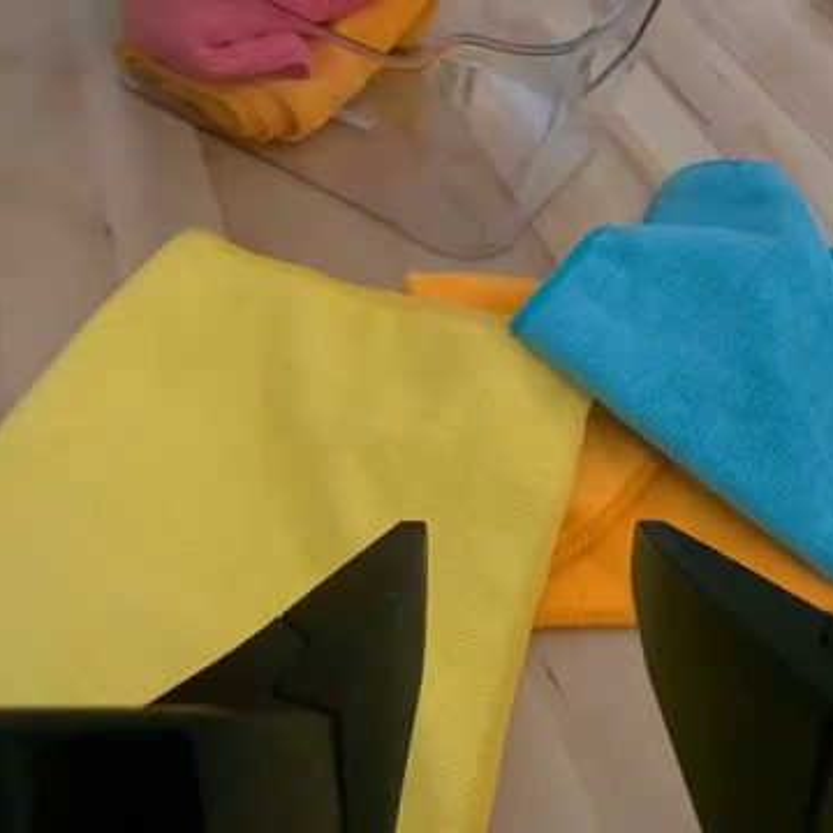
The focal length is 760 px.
**closer to the fingertips — the orange cloth at (632,487) or the soft blue microfiber towel at (797,378)?**
orange cloth

**Moving the orange cloth at (632,487) horizontally to reach the orange towel at (274,107): right or left?**
left

**To drag the orange cloth at (632,487) across to the orange towel at (274,107), does it go up or down in the image?**
up

